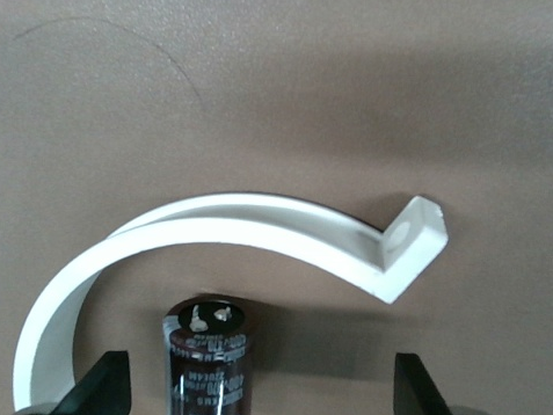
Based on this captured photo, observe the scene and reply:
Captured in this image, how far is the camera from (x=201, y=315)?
14.7 centimetres

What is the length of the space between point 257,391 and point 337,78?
11.7 cm

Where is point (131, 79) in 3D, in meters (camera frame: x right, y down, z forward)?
(-0.045, -0.040, 0.142)

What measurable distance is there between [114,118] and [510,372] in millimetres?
158

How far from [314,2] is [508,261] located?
9.9cm

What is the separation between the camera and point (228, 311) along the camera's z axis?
0.496 feet

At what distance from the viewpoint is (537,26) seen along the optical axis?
0.119 meters

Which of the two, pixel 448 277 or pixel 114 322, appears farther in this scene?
pixel 114 322

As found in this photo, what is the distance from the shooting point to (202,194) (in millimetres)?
150

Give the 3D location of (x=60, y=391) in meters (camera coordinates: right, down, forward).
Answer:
(-0.083, 0.071, 0.174)

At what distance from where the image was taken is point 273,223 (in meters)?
0.126

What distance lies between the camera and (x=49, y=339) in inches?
6.11

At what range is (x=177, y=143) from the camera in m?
0.146

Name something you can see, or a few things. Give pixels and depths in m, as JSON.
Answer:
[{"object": "capacitor", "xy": [209, 377], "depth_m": 0.137}, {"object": "white curved clip", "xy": [262, 233], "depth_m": 0.124}]

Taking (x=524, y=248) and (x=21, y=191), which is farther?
(x=21, y=191)

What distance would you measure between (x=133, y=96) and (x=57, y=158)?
3.6 centimetres

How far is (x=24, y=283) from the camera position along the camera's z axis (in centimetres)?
17.2
